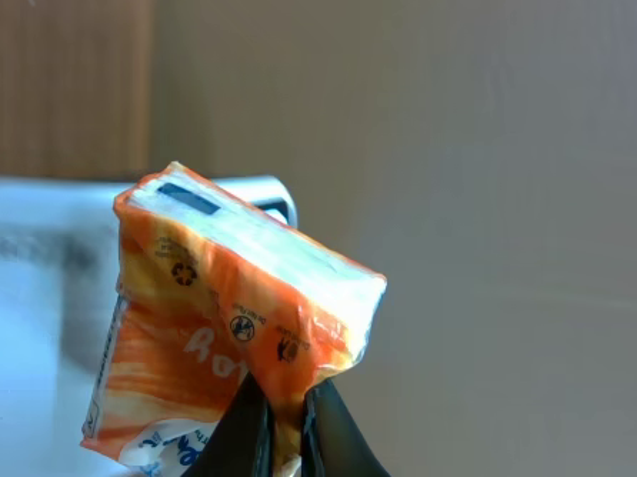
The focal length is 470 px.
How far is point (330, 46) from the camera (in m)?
0.26
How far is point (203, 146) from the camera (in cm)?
27.3
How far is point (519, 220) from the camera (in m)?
0.26
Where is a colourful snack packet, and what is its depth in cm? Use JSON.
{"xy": [244, 299], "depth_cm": 7.9}
